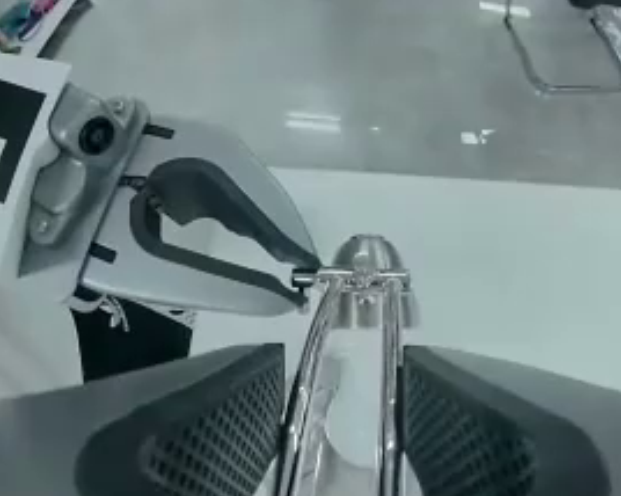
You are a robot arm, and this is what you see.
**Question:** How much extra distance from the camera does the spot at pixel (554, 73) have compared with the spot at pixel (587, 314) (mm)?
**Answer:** around 830 millimetres

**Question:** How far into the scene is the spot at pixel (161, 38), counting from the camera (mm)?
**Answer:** around 1479 millimetres

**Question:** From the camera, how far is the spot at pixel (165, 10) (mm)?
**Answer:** around 1532 millimetres

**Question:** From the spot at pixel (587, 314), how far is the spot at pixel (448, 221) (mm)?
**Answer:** around 180 millimetres

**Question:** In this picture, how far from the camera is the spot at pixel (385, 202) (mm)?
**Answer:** around 371 millimetres

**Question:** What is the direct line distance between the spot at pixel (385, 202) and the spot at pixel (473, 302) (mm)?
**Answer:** around 138 millimetres

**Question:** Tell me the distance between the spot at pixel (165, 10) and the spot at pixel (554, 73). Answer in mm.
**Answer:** around 1943 millimetres

